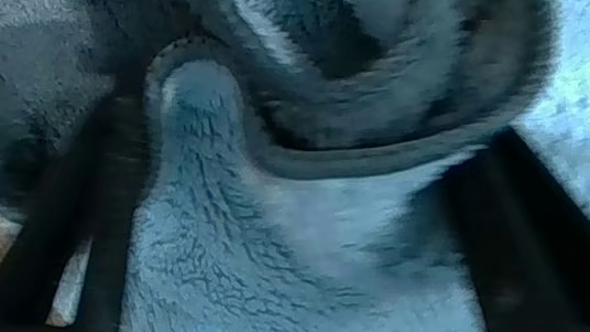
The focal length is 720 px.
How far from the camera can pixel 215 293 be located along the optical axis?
0.152 metres

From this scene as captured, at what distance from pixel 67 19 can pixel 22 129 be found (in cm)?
2.6

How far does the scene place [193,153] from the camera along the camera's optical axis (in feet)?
0.446

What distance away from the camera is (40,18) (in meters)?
0.142

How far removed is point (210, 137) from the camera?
0.134 m

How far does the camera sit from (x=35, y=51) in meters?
0.145

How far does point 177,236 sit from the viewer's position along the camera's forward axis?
0.145 metres

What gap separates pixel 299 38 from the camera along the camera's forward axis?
0.129m

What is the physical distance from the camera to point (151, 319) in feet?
0.510

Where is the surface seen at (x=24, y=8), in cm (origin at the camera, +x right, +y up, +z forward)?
(-5.5, 3.2, 14.1)

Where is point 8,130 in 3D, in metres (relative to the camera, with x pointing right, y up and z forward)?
(-0.061, 0.007, 0.149)

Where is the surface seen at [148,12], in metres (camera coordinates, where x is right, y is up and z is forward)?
(-0.029, 0.030, 0.141)

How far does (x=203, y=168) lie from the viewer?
13.7 centimetres
